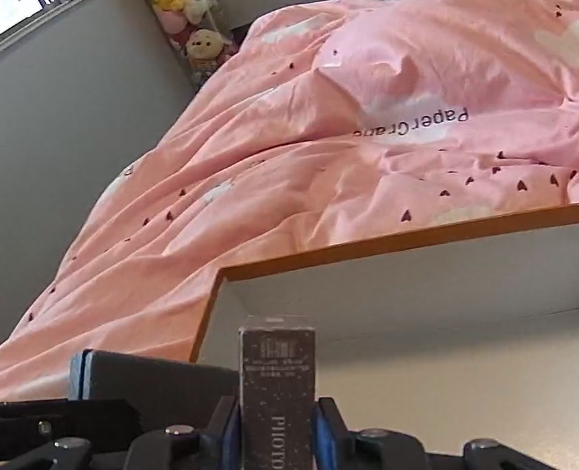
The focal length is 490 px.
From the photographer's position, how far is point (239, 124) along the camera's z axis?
2.536 ft

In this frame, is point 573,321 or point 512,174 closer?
point 573,321

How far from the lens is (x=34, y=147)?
154.7 centimetres

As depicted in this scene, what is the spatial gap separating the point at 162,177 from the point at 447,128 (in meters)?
0.436

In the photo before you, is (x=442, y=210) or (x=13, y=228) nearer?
(x=442, y=210)

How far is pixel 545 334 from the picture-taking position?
1.179 ft

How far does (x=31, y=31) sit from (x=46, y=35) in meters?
0.065

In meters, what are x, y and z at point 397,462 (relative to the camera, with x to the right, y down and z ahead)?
(0.019, 0.040, 0.081)

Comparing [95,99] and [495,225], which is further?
[95,99]

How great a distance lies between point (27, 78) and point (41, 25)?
0.232 m

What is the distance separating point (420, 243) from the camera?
1.136 feet

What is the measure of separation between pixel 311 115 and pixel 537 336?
0.477 m

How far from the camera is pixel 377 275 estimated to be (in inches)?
14.84

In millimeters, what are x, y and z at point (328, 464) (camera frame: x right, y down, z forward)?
(8, 46, 95)

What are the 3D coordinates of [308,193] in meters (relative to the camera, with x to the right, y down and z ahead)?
(0.022, -0.048, 0.581)

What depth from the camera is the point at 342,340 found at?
1.456ft

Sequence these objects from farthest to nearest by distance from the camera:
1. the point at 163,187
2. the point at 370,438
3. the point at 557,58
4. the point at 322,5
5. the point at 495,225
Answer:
the point at 322,5, the point at 163,187, the point at 557,58, the point at 495,225, the point at 370,438

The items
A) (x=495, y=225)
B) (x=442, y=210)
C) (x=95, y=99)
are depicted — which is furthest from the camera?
(x=95, y=99)

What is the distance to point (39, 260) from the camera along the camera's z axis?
152.8 centimetres

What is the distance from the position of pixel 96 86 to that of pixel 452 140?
5.203 ft

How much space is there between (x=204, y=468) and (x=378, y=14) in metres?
0.771

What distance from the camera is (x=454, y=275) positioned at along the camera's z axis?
0.363 meters

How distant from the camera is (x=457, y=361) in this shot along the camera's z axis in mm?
380
